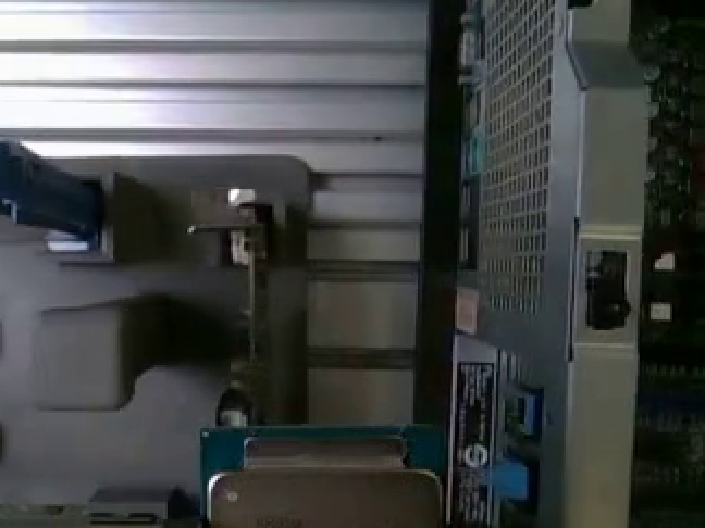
The direct distance between the surface at (314, 327) and the surface at (90, 348) works out to 6in.
From the surface at (460, 307) to the surface at (164, 507) it is 6in.
The surface at (164, 507) is at a depth of 14in.
The surface at (214, 74) appears at a camera distance of 15in.
